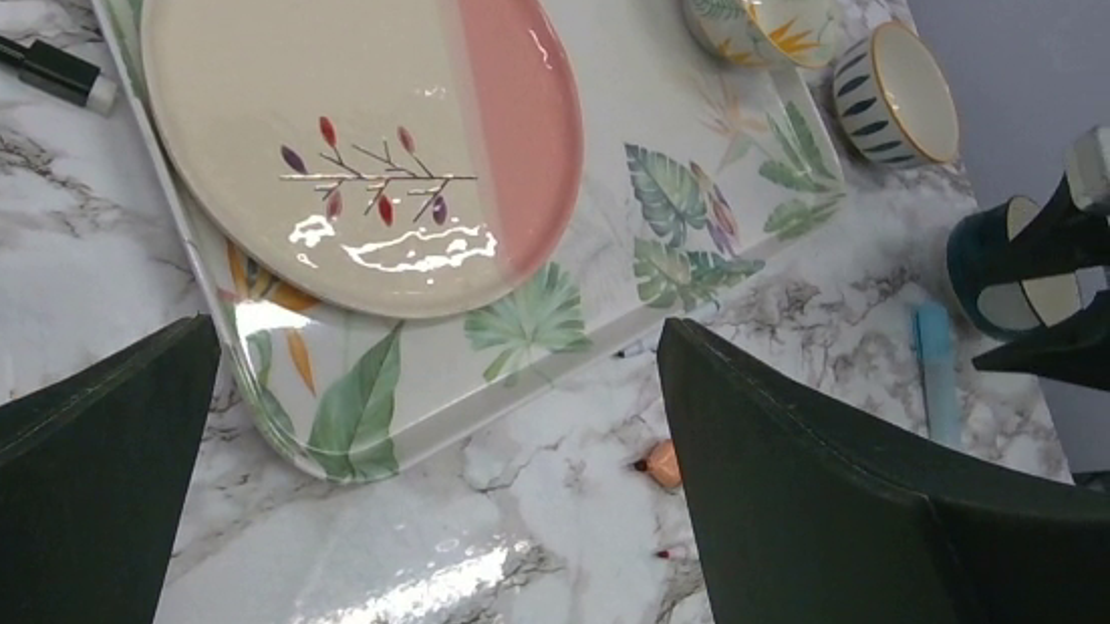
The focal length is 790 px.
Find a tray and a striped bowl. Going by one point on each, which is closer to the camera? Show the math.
Tray: at (714, 170), depth ≈ 47.9 cm
Striped bowl: at (897, 113), depth ≈ 54.0 cm
Compare the depths: 47.9 < 54.0
Closer: tray
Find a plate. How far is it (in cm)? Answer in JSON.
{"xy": [365, 89], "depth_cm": 33.8}
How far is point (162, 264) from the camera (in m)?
0.28
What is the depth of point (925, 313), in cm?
57.5
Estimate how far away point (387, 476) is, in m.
0.29
